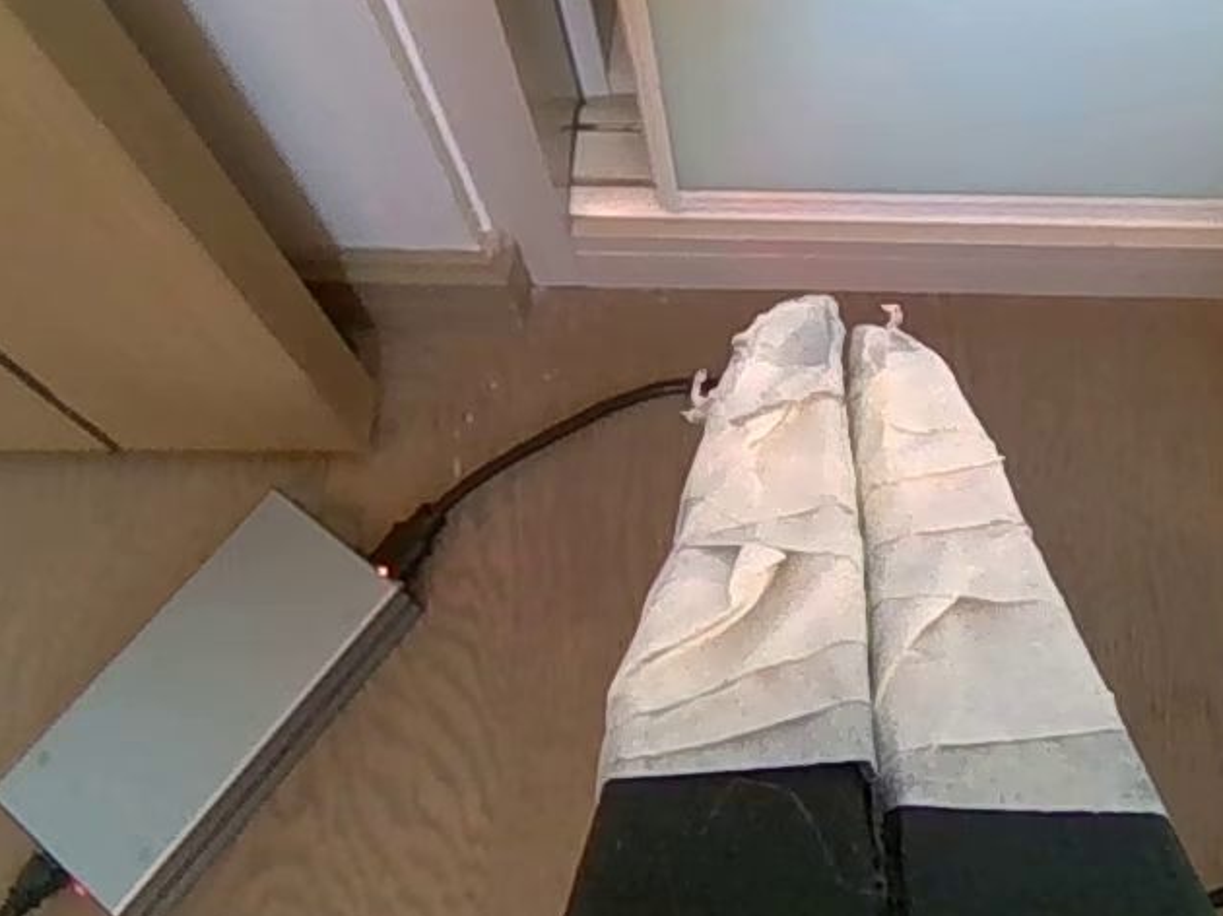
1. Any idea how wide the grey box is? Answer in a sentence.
I'd put it at 11.1 cm.
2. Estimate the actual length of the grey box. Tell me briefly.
Roughly 21.2 cm at its longest.
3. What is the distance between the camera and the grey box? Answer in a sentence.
That's 65.5 cm.
